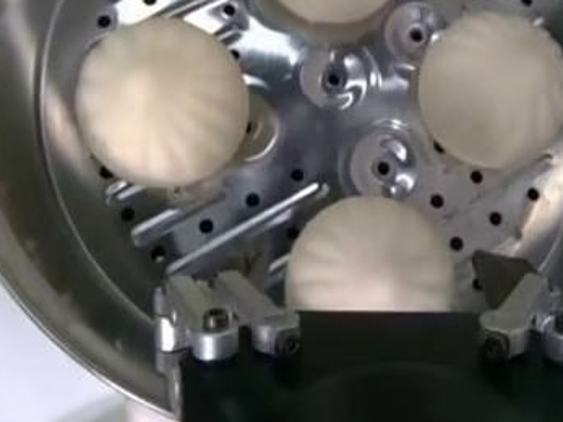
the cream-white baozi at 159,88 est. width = 7.1 cm
